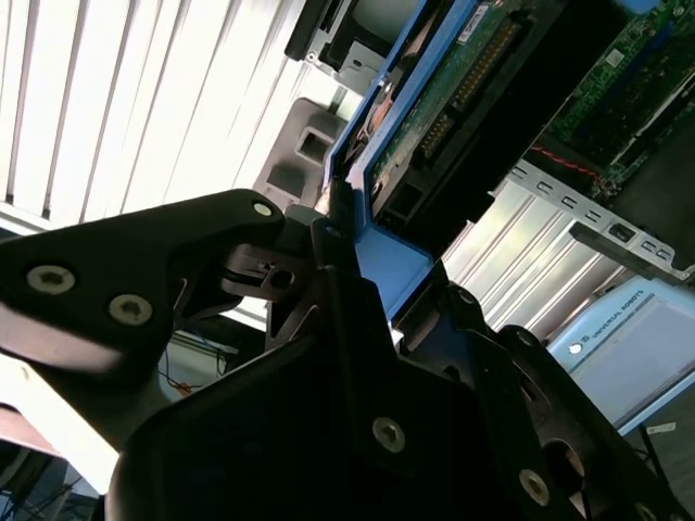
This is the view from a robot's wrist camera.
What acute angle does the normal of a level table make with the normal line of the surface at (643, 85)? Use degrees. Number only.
88

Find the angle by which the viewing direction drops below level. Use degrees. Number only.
58

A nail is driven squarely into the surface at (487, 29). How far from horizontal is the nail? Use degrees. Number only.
3

